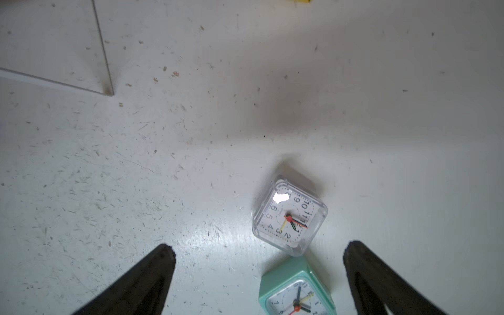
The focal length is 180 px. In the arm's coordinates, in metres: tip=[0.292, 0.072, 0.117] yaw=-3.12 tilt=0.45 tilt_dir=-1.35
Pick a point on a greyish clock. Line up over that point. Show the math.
Greyish clock: at (290, 215)
Spot straight below the gripper: (264, 205)
Offset right in the image ≈ 0.026 m
Offset up in the image ≈ -0.010 m
Image right, in the arm's axes = (cos(yaw), sin(yaw)) = (cos(-3.12), sin(-3.12)) = (-1.000, -0.022)
Image up, in the arm's axes = (-sin(yaw), cos(yaw)) = (0.022, -1.000)
Move = offset right · image right + offset up · image up = 0.026 · (-1.000, -0.022) + (-0.010) · (0.022, -1.000) = (-0.026, 0.009) m
Goal = tip + move = (0.292, 0.072) + (-0.026, 0.009) = (0.266, 0.081) m
Length of the move = √((-0.026)² + 0.009²) = 0.028 m
Already lined up (within 0.02 m)? 0.028 ≥ 0.02, so no
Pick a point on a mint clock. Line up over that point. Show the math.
Mint clock: at (297, 289)
Spot straight below the gripper: (264, 205)
Offset right in the image ≈ 0.034 m
Offset up in the image ≈ -0.086 m
Image right, in the arm's axes = (cos(yaw), sin(yaw)) = (cos(-3.12), sin(-3.12)) = (-1.000, -0.022)
Image up, in the arm's axes = (-sin(yaw), cos(yaw)) = (0.022, -1.000)
Move = offset right · image right + offset up · image up = 0.034 · (-1.000, -0.022) + (-0.086) · (0.022, -1.000) = (-0.036, 0.085) m
Goal = tip + move = (0.292, 0.072) + (-0.036, 0.085) = (0.256, 0.157) m
Length of the move = √((-0.036)² + 0.085²) = 0.092 m
Already lined up (within 0.02 m)? 0.092 ≥ 0.02, so no
